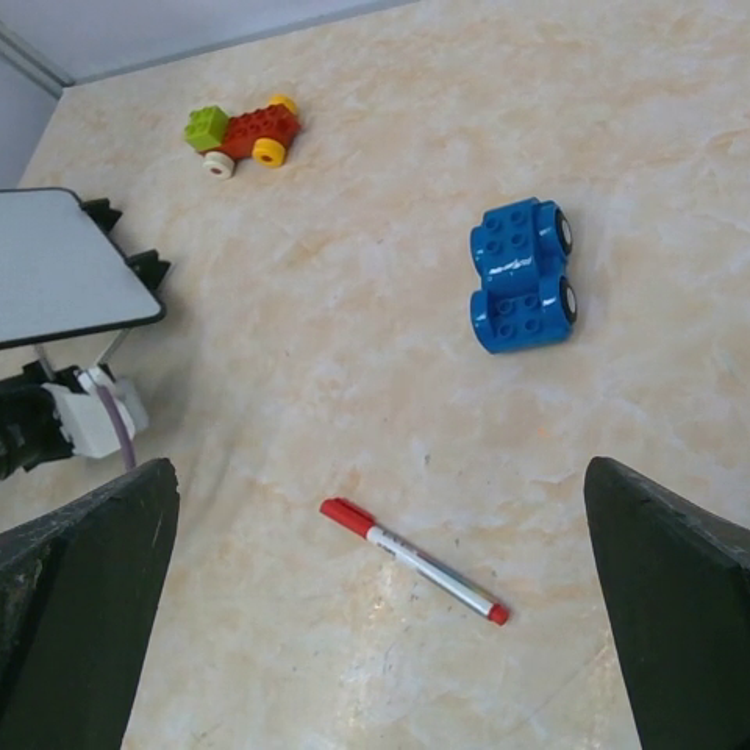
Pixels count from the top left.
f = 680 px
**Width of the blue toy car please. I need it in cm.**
5 centimetres

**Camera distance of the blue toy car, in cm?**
41 centimetres

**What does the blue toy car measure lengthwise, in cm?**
9 centimetres

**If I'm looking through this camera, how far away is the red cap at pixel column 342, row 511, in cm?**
43 centimetres

